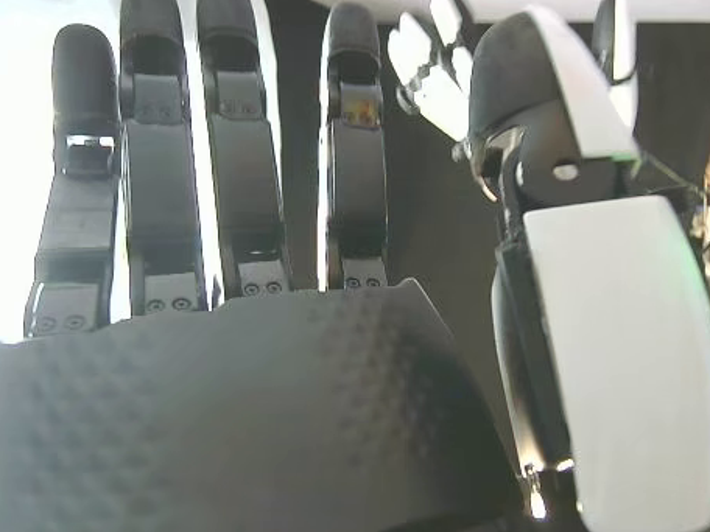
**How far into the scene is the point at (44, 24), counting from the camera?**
It's 42 cm away.

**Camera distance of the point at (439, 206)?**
About 97 cm.

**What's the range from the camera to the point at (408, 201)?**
Estimated at 97 cm.

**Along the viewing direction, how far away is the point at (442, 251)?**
98 cm.

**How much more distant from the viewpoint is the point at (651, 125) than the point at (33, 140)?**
That's about 48 cm.

